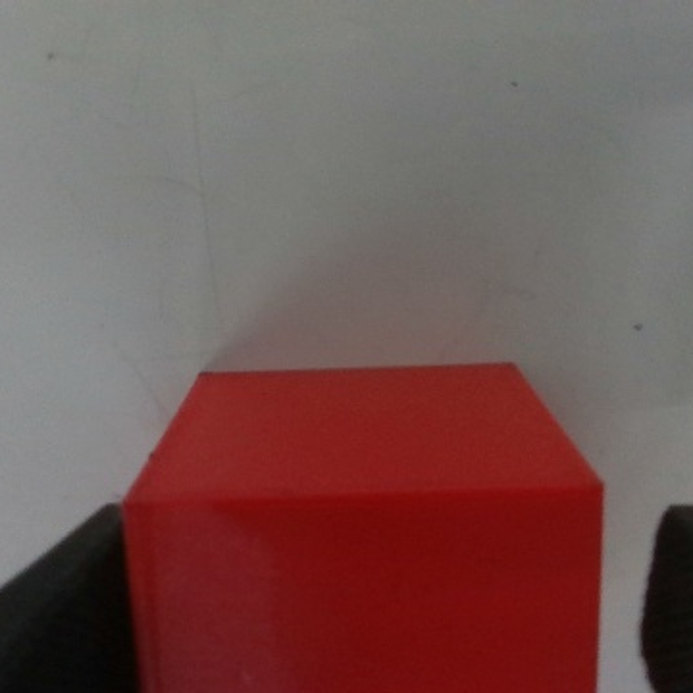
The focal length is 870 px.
What is the two-direction offset between the gripper axis and the red cube near x=364, y=501? Report lengths in millimeters. Answer in JSON. Count right and up as positive.
Answer: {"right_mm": -4, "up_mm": 27}
